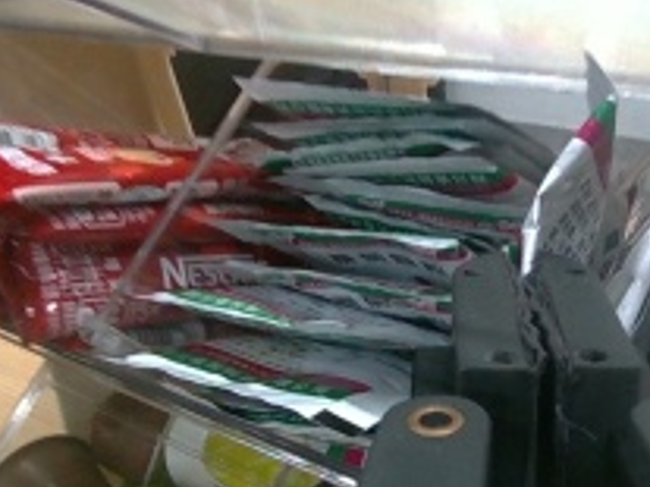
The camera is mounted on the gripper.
How much distance lies between the spot at (576,403) and the spot at (337,212), point to point? Measure in centimetres. Number only. 11.4
quick q: the spot at (488,234) under 9.5 centimetres from the cam? Yes or no? No.
The spot at (576,403) or the spot at (152,476), which one's closer? spot at (576,403)
